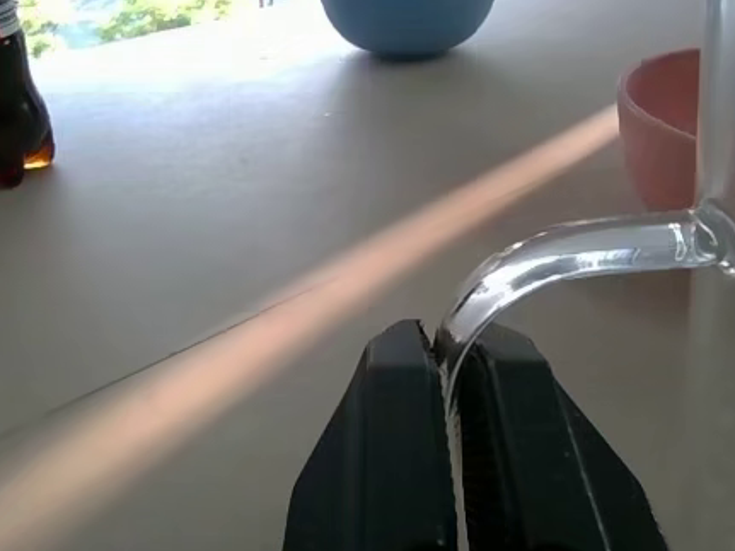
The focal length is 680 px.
i need the depth for the spot at pixel x=248, y=277
(in cm) Leave out the unit.
25.4
What's the range from the camera to the spot at pixel x=200, y=215, in cm? Leave out the unit.
29.7
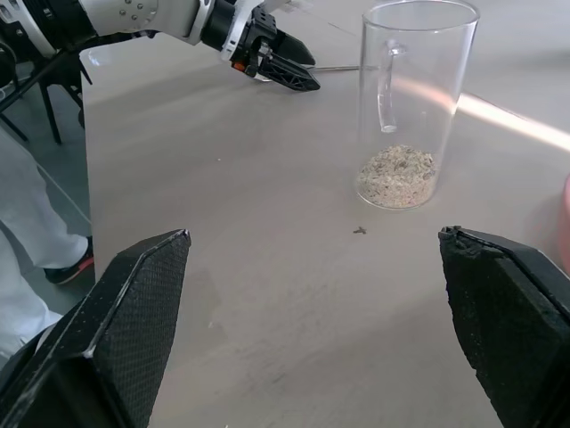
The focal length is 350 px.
i need the depth for the spot at pixel x=441, y=156
(in cm) Leave out the unit.
25.6
What's the range from the camera to the spot at pixel x=376, y=176, in cm? Leave out the unit.
25.9
